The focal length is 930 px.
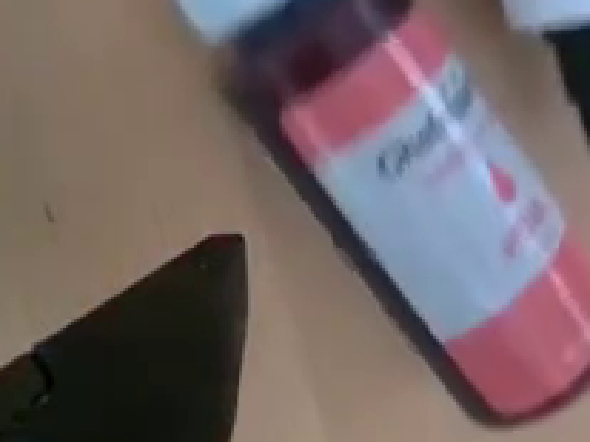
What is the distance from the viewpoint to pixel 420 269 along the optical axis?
0.144 m

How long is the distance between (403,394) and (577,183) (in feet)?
0.171

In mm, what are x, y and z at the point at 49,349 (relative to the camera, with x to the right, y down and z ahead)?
(-20, 10, 80)

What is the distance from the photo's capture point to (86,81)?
155 mm

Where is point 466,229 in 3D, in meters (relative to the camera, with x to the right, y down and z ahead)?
(0.026, 0.001, 0.140)

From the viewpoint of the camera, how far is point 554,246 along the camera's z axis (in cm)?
14.7

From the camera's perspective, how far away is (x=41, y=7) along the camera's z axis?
15.2 cm

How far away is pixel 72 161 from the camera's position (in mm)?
158

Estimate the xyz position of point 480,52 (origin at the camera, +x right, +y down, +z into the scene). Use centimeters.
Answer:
(3.4, -3.1, 16.8)

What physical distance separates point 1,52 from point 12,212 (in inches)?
1.03

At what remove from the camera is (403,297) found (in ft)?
0.487

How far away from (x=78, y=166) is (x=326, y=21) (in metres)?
0.050

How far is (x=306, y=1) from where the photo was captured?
0.458 ft

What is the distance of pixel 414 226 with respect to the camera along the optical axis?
0.460 feet

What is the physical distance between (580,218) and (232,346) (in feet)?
0.327

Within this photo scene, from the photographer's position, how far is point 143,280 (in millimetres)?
94
